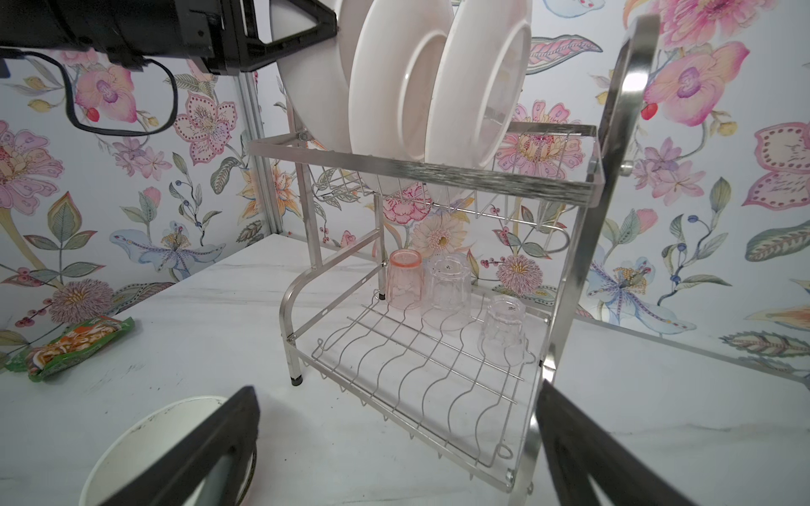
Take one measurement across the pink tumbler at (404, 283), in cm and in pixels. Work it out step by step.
Actual size ≈ 9.9 cm
Edge pixels: (404, 309), (406, 249)
Size in the image = √((406 − 404)² + (309 − 249)²) = 60 px
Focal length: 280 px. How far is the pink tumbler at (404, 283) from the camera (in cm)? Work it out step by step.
Distance = focal length × actual size / size in the image = 280 × 9.9 / 60 = 46.2 cm
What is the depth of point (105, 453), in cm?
24.7
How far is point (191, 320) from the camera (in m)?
0.551
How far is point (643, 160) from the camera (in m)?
0.457
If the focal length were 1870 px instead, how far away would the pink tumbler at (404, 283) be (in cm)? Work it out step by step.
Distance = focal length × actual size / size in the image = 1870 × 9.9 / 60 = 308.6 cm
